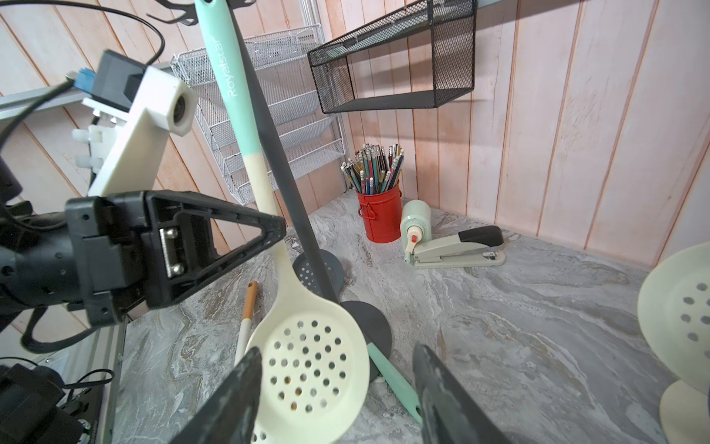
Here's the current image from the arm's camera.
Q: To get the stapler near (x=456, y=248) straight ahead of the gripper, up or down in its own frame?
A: down
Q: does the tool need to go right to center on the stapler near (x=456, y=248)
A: yes
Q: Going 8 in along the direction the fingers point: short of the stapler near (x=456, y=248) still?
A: yes
